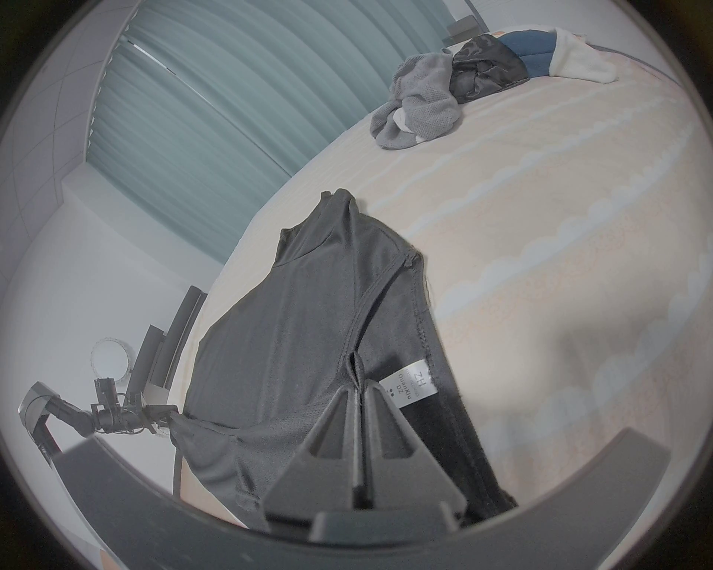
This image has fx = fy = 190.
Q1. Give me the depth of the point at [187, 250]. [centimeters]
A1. 189.9

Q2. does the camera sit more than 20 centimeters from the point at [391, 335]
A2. no

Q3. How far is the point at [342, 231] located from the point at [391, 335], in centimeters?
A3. 12.9

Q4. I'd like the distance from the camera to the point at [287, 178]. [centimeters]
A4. 144.8

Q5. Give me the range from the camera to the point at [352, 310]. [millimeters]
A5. 150

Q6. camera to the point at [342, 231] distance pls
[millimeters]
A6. 204

